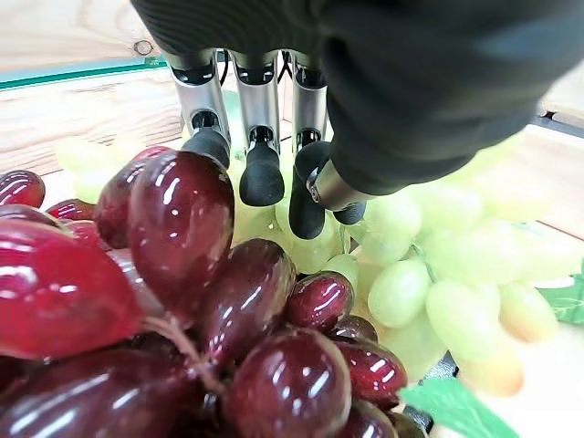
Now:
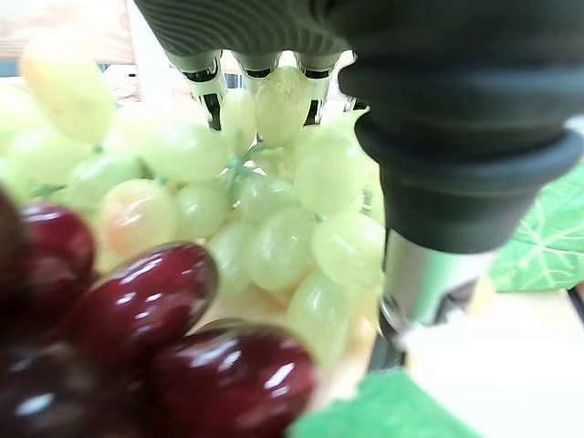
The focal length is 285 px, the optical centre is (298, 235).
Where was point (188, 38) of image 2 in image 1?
on the gripper
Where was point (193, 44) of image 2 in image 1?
on the gripper
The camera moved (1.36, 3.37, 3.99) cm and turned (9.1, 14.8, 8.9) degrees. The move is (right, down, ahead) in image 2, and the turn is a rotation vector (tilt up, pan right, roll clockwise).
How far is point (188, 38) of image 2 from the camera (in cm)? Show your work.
Same point in image 1: it moves with the camera, so can't triangulate
Depth by eye ~ 8.5 cm
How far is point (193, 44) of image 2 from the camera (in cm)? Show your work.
Same point in image 1: it moves with the camera, so can't triangulate
Depth by eye ~ 8.8 cm
